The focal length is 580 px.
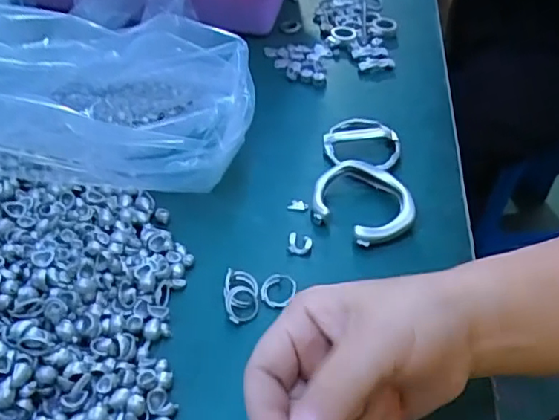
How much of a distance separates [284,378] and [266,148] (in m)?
0.240

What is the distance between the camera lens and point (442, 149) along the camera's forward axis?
0.453 meters

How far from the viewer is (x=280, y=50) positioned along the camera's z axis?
55.6cm

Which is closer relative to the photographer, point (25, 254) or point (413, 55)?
point (25, 254)

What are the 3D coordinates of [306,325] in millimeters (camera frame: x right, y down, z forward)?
(12, 50, 253)

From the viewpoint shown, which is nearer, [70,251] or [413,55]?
[70,251]

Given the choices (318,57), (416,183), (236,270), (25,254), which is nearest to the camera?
(25,254)

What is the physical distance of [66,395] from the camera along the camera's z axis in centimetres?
29.0

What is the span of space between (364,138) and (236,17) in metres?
0.186

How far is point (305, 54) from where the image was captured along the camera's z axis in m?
0.545

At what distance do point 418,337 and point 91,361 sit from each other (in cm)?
16.8

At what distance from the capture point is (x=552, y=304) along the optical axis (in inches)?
10.96

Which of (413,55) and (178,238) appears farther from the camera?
(413,55)

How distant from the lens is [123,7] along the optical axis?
1.674 ft

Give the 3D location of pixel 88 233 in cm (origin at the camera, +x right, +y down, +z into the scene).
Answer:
(-11.5, 1.4, 35.8)

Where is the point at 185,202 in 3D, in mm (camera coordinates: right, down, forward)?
(-65, -5, 409)

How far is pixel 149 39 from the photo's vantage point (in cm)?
43.0

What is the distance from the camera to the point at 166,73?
447 millimetres

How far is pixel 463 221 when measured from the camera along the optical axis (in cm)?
40.1

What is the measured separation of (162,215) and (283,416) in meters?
0.196

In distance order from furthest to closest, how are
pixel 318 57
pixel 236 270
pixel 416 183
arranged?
pixel 318 57 → pixel 416 183 → pixel 236 270

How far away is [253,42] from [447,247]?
28.7 cm

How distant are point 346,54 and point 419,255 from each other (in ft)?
0.798
